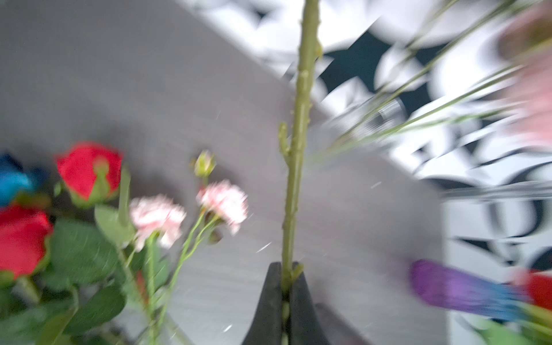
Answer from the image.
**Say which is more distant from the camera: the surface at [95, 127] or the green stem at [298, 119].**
the surface at [95, 127]

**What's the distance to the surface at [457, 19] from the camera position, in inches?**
12.0 in

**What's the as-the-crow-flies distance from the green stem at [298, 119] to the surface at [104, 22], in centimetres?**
38.8 cm

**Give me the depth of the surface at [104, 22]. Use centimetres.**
28.0 cm

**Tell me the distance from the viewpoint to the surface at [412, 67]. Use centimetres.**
39.1 cm

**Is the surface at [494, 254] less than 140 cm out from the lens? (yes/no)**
yes

